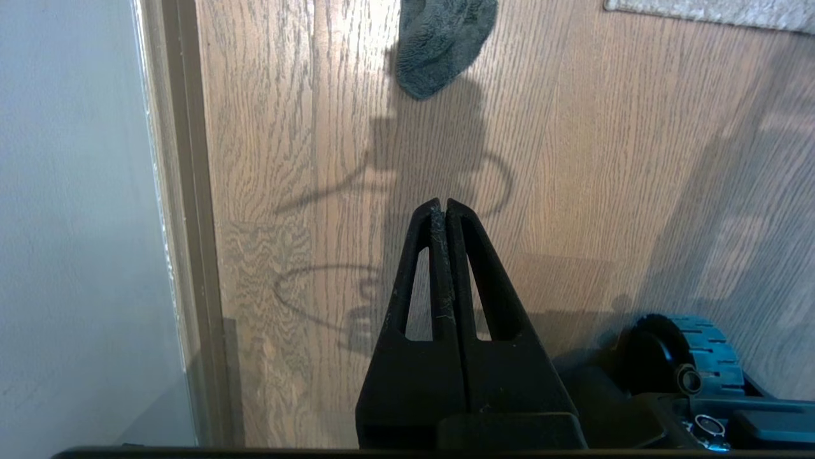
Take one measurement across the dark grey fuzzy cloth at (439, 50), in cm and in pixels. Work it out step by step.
Physical span ≈ 8.3 cm
Opposite edges: (398, 50), (479, 50)
Span in the image = 479 - 398 = 81 px
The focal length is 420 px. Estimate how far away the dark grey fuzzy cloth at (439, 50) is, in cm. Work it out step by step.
Distance from the camera = focal length × physical span / span in the image = 420 × 8.3 / 81 = 43.0 cm
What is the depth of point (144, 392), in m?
0.426
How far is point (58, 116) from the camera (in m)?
0.280
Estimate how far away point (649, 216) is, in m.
0.499
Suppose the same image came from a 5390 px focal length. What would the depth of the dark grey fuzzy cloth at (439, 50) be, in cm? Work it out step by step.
Distance from the camera = focal length × physical span / span in the image = 5390 × 8.3 / 81 = 552.3 cm
